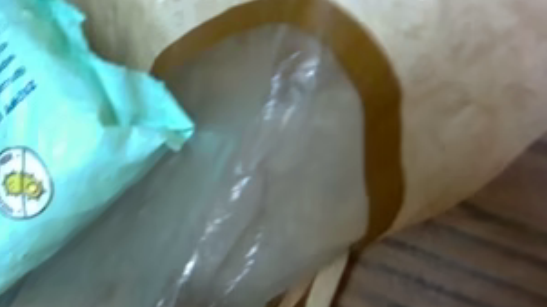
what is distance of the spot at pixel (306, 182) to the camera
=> Roughly 8.7 centimetres.
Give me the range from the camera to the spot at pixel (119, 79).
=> Roughly 9.5 centimetres.
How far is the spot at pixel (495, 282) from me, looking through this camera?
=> Roughly 11.5 centimetres.
